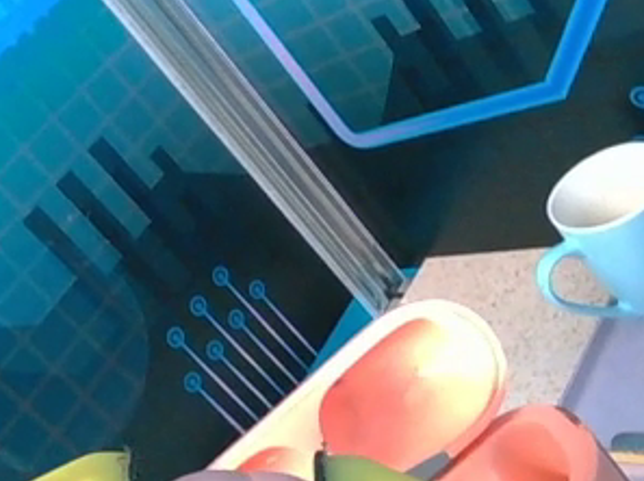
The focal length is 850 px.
Input: i need the depth for pixel (610, 447)
I need it in centimeters. Digits only.
Output: 55
Input: how far past pixel (623, 326) is pixel (274, 113), depth-wise
I need it in centimeters. Digits only.
Output: 18
Input: Camera distance of pixel (354, 384) in centimeters? Digits only.
Output: 13
Input: What's the length of the vector from pixel (198, 410) to pixel (623, 326) in centimeters? Digits only.
Output: 36
Input: Quick one: pixel (198, 410) nearer the lens than pixel (341, 336)? (yes/no)
Output: Yes
Input: Guess how far pixel (66, 172) is from the lens. I need it in centimeters. Digits only.
Output: 69
Input: Taking depth into account, what's the distance between pixel (66, 172) and pixel (610, 447) in centimeters? Digits only.
Output: 45
